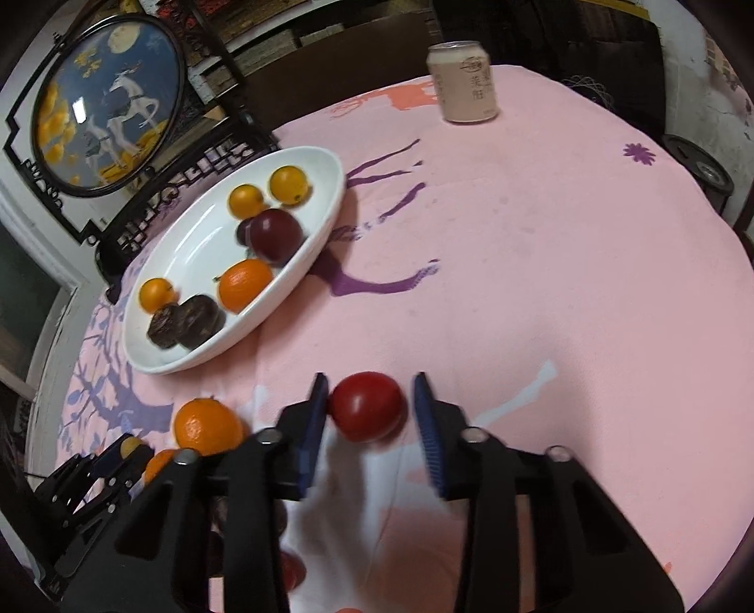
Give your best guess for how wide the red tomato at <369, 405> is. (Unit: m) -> around 0.032 metres
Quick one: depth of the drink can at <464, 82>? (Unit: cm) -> around 20.8 centimetres
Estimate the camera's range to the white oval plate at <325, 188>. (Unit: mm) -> around 224 millimetres
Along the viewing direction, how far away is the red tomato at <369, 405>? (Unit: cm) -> around 10.9 centimetres
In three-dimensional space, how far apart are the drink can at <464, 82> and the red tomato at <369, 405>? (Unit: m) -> around 0.290 metres
